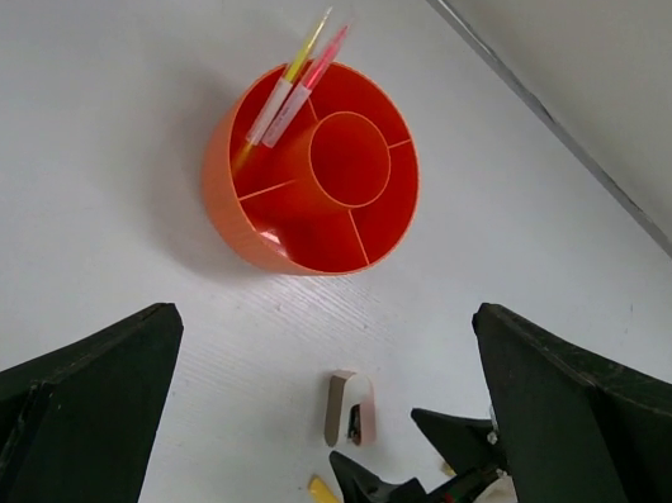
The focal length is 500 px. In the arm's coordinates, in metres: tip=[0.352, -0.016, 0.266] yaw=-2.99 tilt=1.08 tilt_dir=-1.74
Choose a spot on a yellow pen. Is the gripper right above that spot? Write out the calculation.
Yellow pen: pixel (301, 62)
Where the gripper would land: (164, 312)
Error right in the image ≈ 0.059 m
Error up in the image ≈ 0.159 m
Image right, in the arm's axes = (cos(yaw), sin(yaw)) = (cos(-2.99), sin(-2.99)) = (-0.989, -0.151)
Image up, in the arm's axes = (-sin(yaw), cos(yaw)) = (0.151, -0.989)
Move = error right · image right + error up · image up = 0.059 · (-0.989, -0.151) + 0.159 · (0.151, -0.989) = (-0.034, -0.166) m
Target = tip + move = (0.352, -0.016) + (-0.034, -0.166) = (0.318, -0.182) m
Length of the move = √((-0.034)² + (-0.166)²) = 0.169 m
Lined up (within 0.02 m)? 0.169 ≥ 0.02, so no
